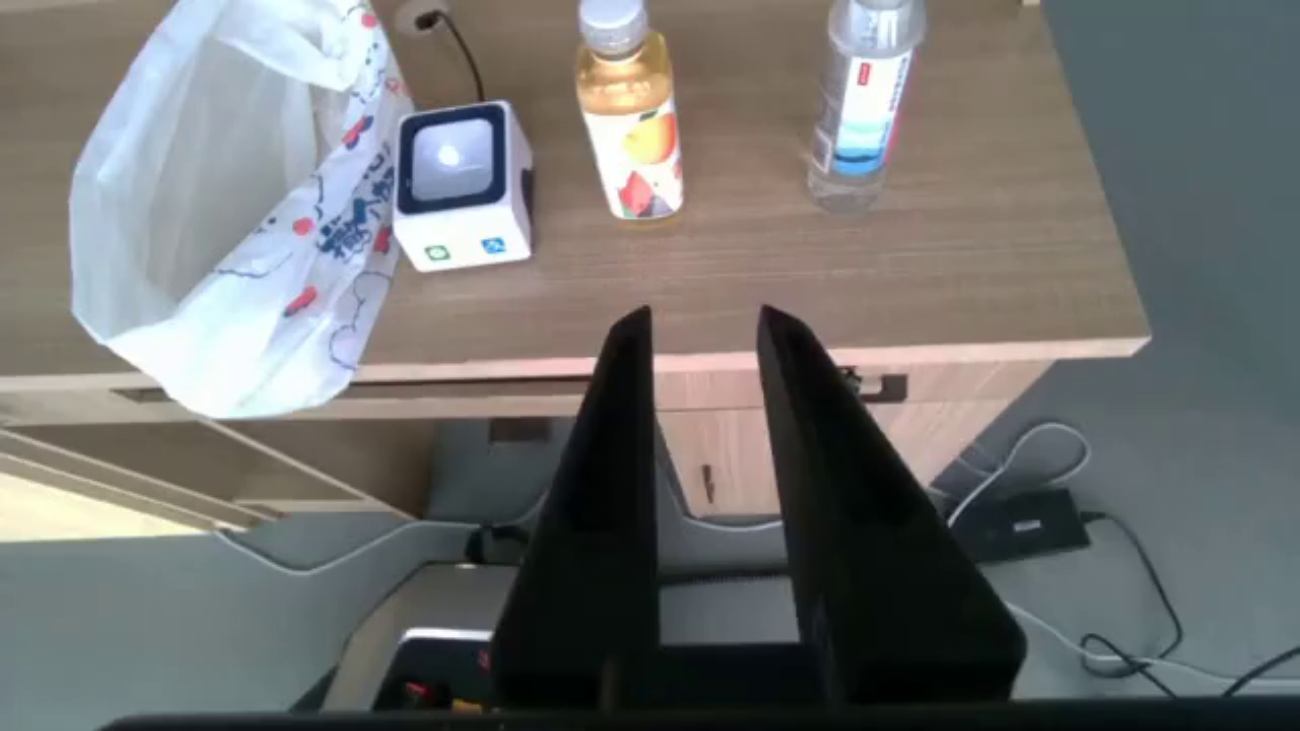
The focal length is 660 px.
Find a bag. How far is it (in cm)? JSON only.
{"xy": [232, 202], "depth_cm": 56.8}
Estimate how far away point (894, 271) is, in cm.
47.1
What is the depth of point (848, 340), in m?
0.453
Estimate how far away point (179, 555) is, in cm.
122.6
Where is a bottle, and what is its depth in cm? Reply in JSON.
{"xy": [624, 70], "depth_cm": 39.6}
